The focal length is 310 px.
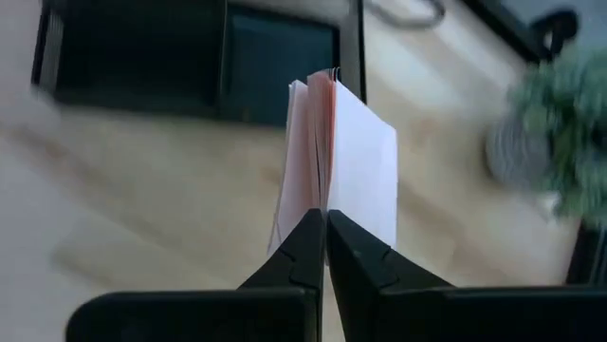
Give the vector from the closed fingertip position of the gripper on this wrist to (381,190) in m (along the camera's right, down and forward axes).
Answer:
(0.024, -0.009, 0.027)

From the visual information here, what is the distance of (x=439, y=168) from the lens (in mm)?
301

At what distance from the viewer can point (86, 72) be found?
0.217m

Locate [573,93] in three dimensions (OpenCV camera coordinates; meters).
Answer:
(0.203, -0.056, 0.228)

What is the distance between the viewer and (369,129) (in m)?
0.130

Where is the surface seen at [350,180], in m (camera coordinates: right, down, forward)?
(0.019, 0.005, 0.124)

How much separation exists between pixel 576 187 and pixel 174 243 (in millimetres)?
306

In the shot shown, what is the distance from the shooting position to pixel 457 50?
327 mm

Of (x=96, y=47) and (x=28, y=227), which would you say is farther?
(x=96, y=47)

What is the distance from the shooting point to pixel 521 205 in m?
0.326

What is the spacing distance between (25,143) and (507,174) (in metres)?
0.393

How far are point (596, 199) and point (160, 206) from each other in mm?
326

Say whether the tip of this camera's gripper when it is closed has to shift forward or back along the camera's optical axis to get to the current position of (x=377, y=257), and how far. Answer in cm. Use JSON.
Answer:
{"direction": "back", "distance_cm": 3.9}

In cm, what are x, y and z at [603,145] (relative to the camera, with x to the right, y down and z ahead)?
(21.9, -1.6, 22.2)

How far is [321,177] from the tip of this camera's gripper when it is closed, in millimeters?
19

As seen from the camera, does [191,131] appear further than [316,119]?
Yes

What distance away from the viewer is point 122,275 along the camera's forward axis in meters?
0.209

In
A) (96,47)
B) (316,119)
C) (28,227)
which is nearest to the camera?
(316,119)

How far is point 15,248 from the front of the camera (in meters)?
0.193

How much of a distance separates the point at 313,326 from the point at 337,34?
285 mm

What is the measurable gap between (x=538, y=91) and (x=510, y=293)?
0.284 m

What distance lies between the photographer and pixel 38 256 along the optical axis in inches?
7.73

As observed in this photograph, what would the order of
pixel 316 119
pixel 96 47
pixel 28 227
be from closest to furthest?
pixel 316 119
pixel 28 227
pixel 96 47

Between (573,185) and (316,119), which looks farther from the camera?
(573,185)

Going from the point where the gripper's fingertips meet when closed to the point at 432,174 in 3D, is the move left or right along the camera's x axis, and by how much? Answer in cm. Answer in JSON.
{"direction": "right", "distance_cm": 11.4}

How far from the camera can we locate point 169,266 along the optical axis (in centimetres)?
21.8

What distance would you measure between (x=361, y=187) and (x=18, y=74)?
0.242 m
